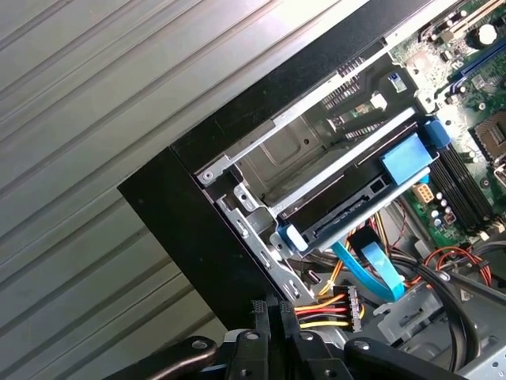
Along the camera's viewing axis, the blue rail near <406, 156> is 18.7 centimetres out.
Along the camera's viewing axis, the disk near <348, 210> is 19.2 centimetres out.
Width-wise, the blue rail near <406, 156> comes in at 2.6 centimetres.
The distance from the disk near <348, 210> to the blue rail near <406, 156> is 4.7 centimetres.
